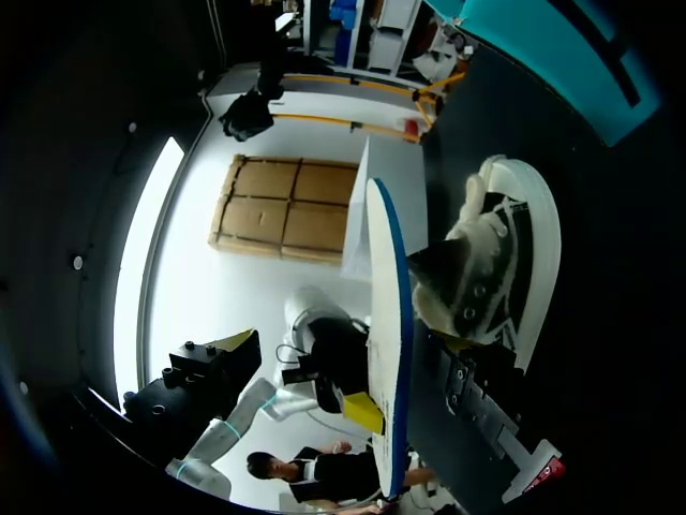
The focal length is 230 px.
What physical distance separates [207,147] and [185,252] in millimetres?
1116

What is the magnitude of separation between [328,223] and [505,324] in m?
1.48

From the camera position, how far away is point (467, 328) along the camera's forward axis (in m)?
0.14

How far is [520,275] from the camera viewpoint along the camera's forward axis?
13.8 cm

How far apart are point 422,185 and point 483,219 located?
0.35 meters

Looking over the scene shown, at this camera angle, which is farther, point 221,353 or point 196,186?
point 196,186

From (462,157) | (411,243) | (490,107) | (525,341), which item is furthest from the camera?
(411,243)

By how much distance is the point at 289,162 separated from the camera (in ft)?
5.54

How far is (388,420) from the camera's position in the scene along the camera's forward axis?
4.13 inches

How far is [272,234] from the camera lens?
1539 millimetres

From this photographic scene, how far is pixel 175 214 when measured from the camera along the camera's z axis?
1616 millimetres

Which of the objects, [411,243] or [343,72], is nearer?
[411,243]

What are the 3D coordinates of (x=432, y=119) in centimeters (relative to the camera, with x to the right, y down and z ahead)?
(85.3, -131.3, 180.2)

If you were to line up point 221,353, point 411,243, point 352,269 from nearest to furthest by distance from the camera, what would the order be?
point 221,353 → point 411,243 → point 352,269

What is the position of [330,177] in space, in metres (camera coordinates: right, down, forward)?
(-0.107, -0.590, 1.664)

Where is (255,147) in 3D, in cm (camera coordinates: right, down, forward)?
(-82.7, -99.6, 182.6)

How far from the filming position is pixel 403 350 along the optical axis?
96 mm

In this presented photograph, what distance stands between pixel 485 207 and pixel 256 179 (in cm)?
176.0

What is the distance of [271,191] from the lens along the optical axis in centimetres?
161.3

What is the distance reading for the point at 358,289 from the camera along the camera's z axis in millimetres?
1606

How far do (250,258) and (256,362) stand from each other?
1.62 meters

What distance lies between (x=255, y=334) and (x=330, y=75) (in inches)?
85.70

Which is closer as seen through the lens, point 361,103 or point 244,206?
point 244,206
